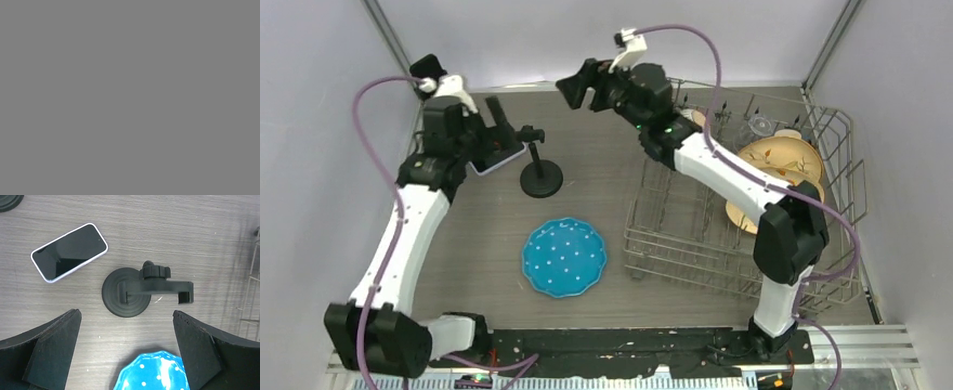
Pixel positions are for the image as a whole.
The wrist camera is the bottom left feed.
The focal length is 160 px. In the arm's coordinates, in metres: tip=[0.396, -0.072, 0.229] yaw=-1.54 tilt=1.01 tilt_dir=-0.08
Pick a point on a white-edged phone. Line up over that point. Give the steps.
White-edged phone: at (69, 252)
Spot straight below the gripper: (110, 313)
Gap right in the image ~ -0.090 m
Gap up in the image ~ 0.129 m
Image right, in the arm's axes = (cos(yaw), sin(yaw)) = (cos(-1.54), sin(-1.54)) = (0.031, -1.000)
Image up, in the arm's axes = (-sin(yaw), cos(yaw)) = (1.000, 0.031)
Move = gap right * image right + gap up * image up = -0.090 * (0.031, -1.000) + 0.129 * (1.000, 0.031) = (0.126, 0.094) m
Goal = tip + move = (0.396, -0.072) + (0.126, 0.094) = (0.522, 0.022) m
Length of the move = sqrt(0.126**2 + 0.094**2) = 0.157 m
Already lined up (within 0.02 m)? 0.157 >= 0.02, so no
